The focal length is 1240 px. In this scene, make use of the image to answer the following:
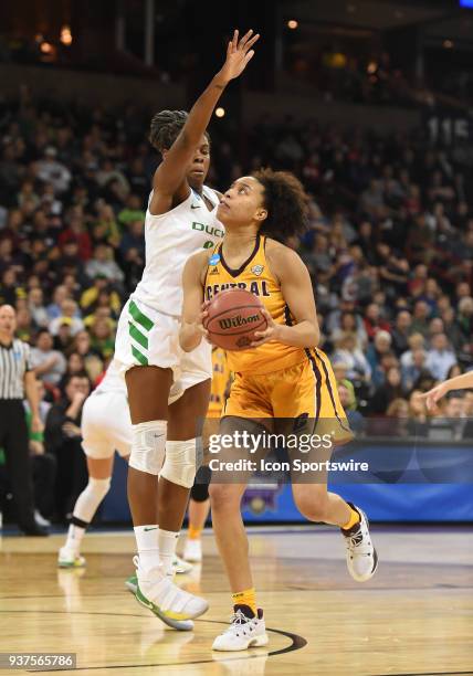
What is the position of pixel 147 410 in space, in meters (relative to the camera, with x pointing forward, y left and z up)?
(5.98, 0.43, -0.35)

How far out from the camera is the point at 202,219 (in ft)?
20.1

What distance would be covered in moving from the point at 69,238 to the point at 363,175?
807 centimetres

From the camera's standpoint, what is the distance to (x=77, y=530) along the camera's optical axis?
342 inches

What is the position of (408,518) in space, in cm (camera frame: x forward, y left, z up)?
(1268, -175, -184)

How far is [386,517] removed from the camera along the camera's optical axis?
12.6m

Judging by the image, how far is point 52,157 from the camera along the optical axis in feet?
58.2

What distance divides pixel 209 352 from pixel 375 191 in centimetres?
1606

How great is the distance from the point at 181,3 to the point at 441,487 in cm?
1292

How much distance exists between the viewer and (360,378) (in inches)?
578

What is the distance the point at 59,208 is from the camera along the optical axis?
16609 mm

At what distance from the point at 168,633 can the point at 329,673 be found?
1.27m

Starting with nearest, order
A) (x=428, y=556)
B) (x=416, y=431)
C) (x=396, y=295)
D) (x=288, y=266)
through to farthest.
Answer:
(x=288, y=266) < (x=428, y=556) < (x=416, y=431) < (x=396, y=295)

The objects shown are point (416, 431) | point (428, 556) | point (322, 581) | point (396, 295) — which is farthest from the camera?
point (396, 295)

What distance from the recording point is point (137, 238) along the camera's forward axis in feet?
54.8

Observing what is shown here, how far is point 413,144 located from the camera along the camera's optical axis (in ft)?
79.3

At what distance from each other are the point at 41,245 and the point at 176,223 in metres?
9.58

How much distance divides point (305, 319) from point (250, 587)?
3.91 ft

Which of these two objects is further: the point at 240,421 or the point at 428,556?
the point at 428,556

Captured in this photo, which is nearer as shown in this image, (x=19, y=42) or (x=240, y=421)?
(x=240, y=421)

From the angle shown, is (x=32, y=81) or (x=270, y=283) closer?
(x=270, y=283)

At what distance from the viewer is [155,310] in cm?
607

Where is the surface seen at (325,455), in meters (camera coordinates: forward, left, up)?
(5.51, -0.39, -0.52)
